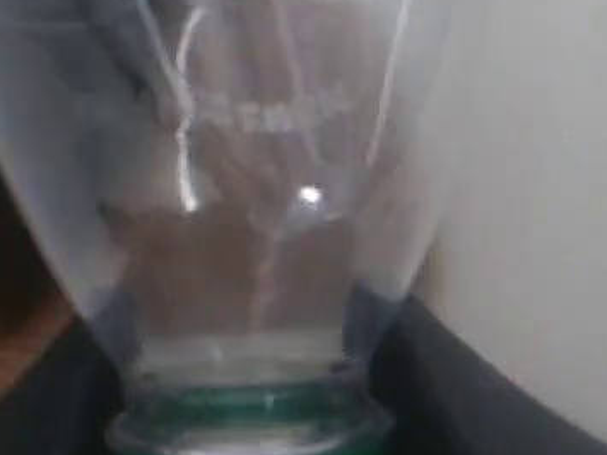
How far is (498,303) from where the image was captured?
1.289 ft

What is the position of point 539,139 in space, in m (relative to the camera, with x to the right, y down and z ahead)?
(0.109, -0.041, 0.403)

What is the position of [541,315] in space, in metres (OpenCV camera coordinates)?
(0.103, 0.038, 0.383)

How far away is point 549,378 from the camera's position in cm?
37.5

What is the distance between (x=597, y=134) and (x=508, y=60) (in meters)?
0.06

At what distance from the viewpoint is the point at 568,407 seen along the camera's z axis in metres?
0.37

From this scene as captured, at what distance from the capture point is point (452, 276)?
1.334 ft

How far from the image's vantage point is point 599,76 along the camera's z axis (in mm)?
397

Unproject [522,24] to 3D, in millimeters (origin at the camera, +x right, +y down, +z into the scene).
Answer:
(106, -99, 420)

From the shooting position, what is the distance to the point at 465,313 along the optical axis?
399mm

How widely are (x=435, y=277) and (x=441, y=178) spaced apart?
0.05 m

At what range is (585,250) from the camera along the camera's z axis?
1.251ft

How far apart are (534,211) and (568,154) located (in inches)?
1.17

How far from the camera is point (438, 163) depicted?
419 millimetres

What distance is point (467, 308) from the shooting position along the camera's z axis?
399mm
